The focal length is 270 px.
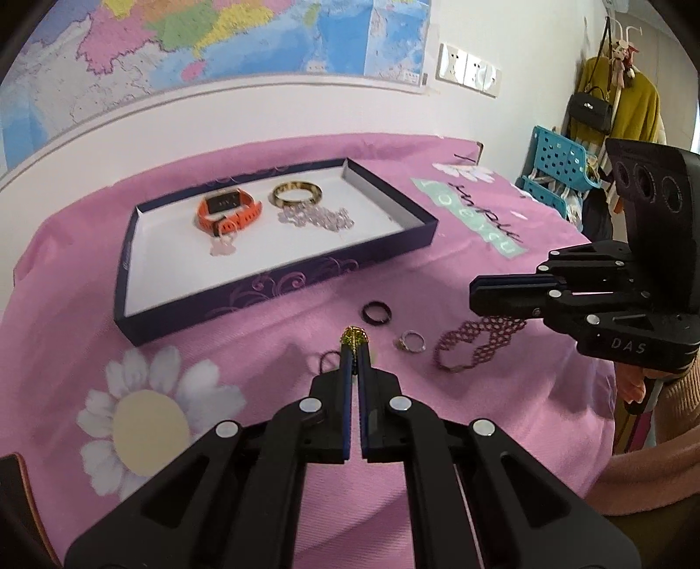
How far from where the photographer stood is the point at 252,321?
0.187 meters

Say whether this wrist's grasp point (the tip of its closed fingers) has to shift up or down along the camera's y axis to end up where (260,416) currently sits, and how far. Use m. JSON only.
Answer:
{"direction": "down", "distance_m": 0.045}

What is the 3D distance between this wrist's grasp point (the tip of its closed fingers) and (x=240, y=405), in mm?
79

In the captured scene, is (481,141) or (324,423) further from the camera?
(481,141)

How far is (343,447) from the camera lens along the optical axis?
0.218ft

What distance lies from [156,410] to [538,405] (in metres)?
0.268

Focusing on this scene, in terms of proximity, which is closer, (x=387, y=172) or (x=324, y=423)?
(x=324, y=423)

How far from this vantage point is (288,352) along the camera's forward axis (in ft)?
0.568

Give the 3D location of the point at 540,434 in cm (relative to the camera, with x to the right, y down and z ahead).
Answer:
(13.6, 11.0, 13.5)

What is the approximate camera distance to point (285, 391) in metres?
0.153

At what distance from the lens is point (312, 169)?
344 millimetres

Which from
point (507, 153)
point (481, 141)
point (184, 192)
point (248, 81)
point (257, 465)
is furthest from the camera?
point (507, 153)

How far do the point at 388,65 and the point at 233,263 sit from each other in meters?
0.436

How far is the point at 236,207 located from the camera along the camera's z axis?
28.8 centimetres

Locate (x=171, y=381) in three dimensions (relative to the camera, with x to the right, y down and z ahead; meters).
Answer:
(-0.120, 0.066, 0.141)

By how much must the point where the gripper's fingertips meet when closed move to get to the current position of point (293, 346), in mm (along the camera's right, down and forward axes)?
(-39, 9, 47)

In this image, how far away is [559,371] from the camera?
17.3 cm

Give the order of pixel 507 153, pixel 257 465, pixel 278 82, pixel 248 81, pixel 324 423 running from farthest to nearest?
1. pixel 507 153
2. pixel 278 82
3. pixel 248 81
4. pixel 324 423
5. pixel 257 465

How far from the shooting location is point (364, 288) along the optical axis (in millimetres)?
224

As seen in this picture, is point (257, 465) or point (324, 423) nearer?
point (257, 465)

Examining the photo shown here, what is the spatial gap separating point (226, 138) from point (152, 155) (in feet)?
0.387

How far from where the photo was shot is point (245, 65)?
0.874ft

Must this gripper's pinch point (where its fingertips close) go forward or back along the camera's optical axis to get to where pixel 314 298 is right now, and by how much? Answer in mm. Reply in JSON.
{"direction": "forward", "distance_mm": 79}

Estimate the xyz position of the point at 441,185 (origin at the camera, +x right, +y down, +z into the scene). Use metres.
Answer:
(0.137, -0.149, 0.379)

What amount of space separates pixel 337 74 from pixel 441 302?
390 millimetres

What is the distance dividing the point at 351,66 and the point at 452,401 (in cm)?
48.1

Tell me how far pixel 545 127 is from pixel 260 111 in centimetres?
107.6
